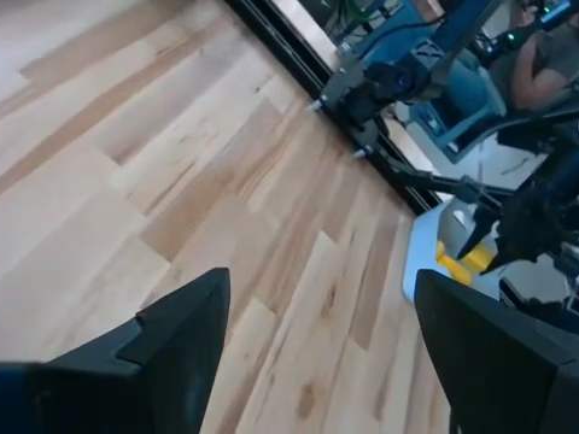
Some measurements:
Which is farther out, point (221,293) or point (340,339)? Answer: point (340,339)
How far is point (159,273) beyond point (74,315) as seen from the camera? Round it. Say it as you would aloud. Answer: two inches
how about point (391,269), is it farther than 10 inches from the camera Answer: yes
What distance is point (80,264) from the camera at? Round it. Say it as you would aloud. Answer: twelve inches
